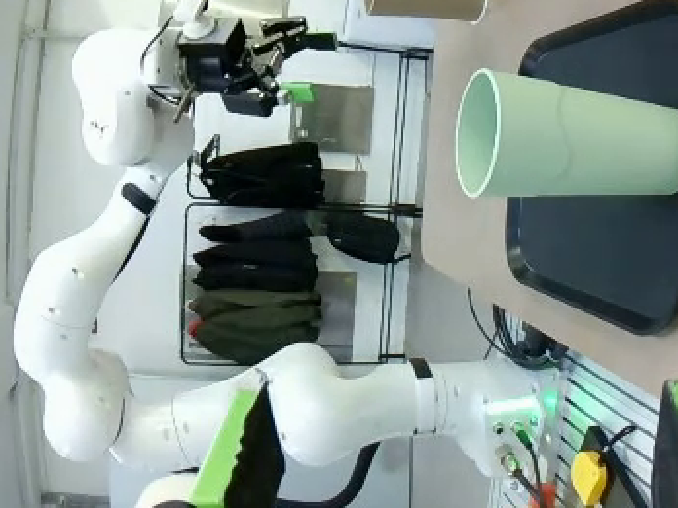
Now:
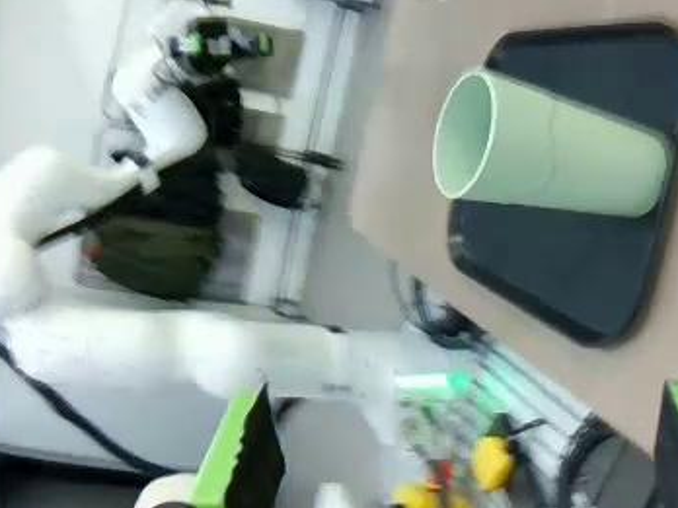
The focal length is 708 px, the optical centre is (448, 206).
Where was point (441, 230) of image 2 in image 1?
[501, 246]
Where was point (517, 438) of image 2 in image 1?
[612, 449]
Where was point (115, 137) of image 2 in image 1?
[200, 213]
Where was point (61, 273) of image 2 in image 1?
[162, 351]
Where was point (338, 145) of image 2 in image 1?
[419, 192]
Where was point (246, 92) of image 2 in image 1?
[325, 154]
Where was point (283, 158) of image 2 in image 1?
[370, 214]
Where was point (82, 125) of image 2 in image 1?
[167, 206]
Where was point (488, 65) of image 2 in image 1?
[522, 77]
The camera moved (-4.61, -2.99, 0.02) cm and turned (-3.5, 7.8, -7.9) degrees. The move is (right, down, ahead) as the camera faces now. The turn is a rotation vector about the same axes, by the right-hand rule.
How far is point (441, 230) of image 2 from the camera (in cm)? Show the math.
Match in image 1: (501, 246)
Lens distortion: small
With the camera's turn undone = (501, 246) rotated by (3.5, -7.8, 7.9) degrees = (402, 203)
Shift in x = 402 - 441 = -39 px
Pixels from centre = 402 - 448 = -46 px
Depth = (focal length * move right - pixels from centre * move ahead) / shift = (708 * (-4.61) - (-46) * 0.02) / (-39) = (-3263.88 - (-0.92)) / (-39) = -3262.96 / (-39) = 83.7 cm
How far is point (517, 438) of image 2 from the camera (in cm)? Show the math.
Match in image 1: (612, 449)
Lens distortion: too large to triangulate
Depth: about 86.4 cm
